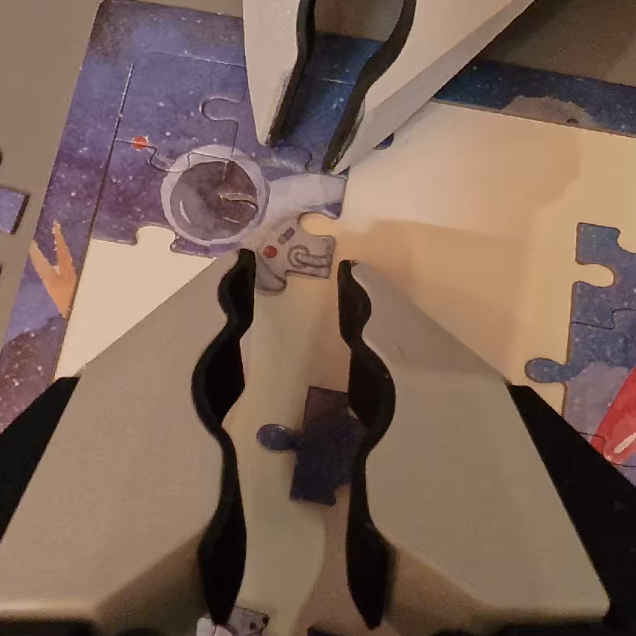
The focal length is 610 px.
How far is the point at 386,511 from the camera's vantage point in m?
0.07

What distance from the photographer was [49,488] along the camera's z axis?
76mm

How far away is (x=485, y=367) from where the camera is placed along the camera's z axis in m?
0.10

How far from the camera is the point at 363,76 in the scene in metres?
0.14

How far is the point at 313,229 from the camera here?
161mm

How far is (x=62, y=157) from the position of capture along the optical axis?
16.1cm

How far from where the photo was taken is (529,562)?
2.70 inches

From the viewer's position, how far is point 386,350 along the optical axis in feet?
0.34

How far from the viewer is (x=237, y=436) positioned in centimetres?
14.8
